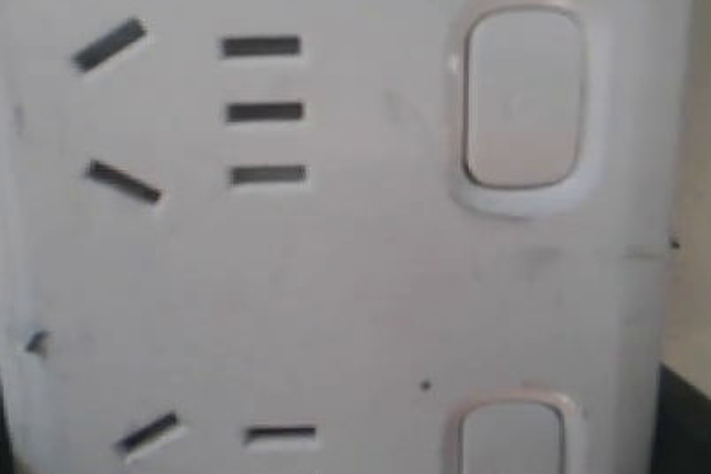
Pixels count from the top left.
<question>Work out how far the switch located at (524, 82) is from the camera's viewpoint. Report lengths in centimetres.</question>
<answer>approx. 7.3 cm</answer>
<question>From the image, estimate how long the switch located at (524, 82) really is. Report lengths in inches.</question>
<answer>approx. 0.6 in</answer>
